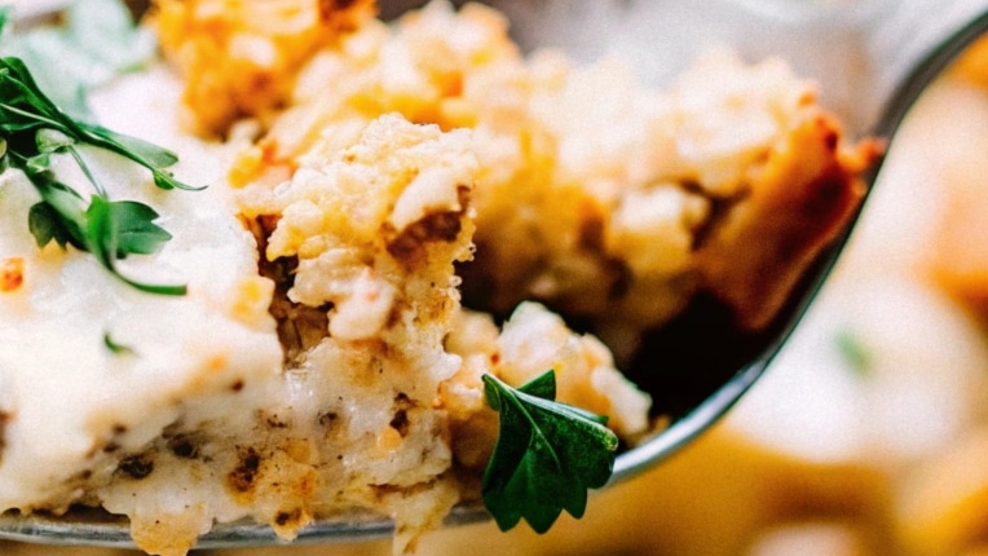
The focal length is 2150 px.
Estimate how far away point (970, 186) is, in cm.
19.7
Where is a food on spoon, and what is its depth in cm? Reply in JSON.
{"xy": [219, 267], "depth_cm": 12.9}
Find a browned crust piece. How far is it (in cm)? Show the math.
Location: (785, 216)
Edges: (727, 304), (842, 124)
Size in pixels = √((842 - 727)² + (304 - 124)²) = 214 px
True size ≈ 1.5 cm
Distance = focal length × true size / size in pixels = 2150 × 1.5 / 214 = 15.1 cm
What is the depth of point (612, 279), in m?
0.147
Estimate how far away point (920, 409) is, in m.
0.190
